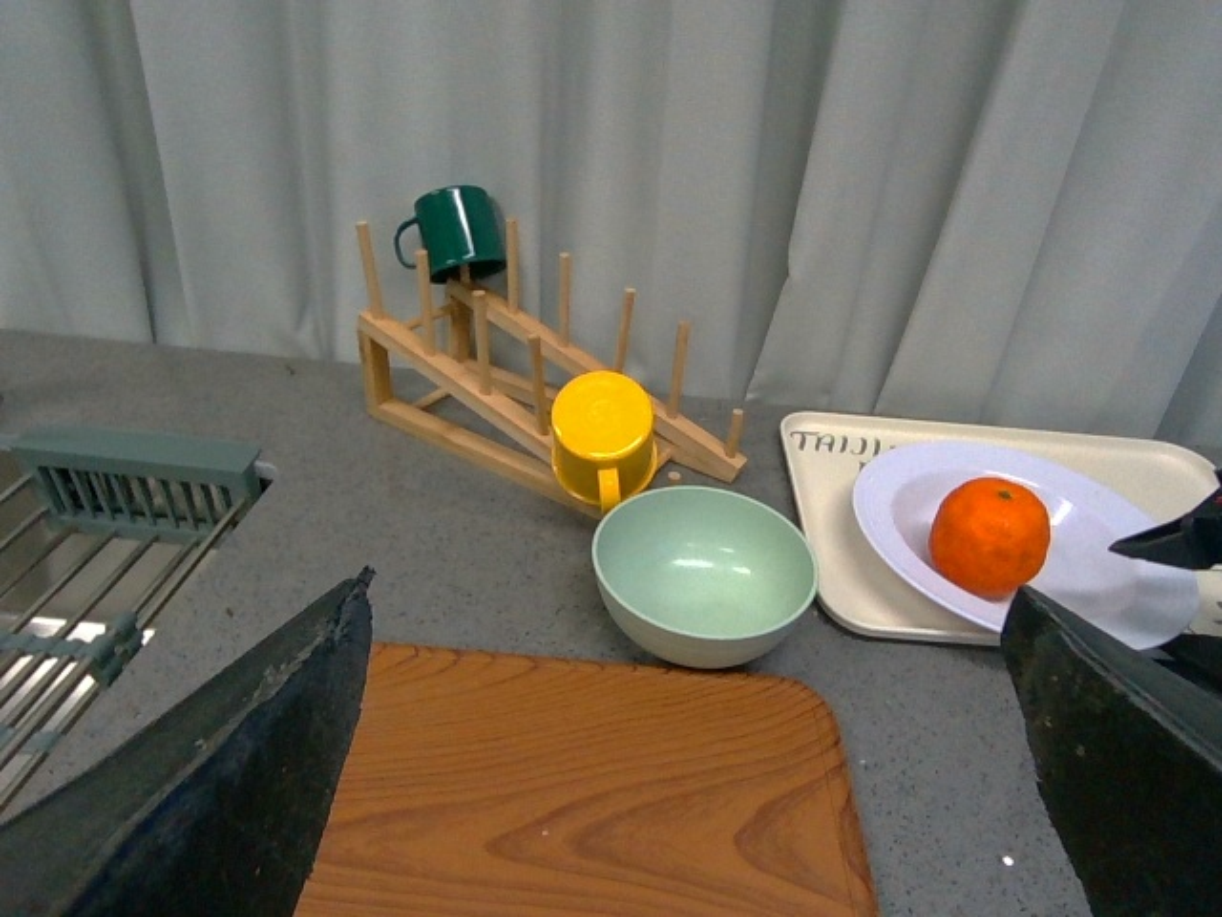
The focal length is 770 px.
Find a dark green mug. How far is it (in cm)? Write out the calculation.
Position in the image: (459, 232)
Endpoints: (444, 188), (452, 278)
Span in pixels = √((452 − 444)² + (278 − 188)²) = 90 px
True span ≈ 7.6 cm
Distance = focal length × true span ÷ span in pixels = 770 × 7.6 ÷ 90 = 65.0 cm
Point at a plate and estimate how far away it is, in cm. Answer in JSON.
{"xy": [898, 503], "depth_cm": 59.2}
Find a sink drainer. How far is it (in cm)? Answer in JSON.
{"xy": [113, 514], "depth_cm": 64.3}
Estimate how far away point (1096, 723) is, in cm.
8.2
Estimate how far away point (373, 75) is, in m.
0.635
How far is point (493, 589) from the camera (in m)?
0.516
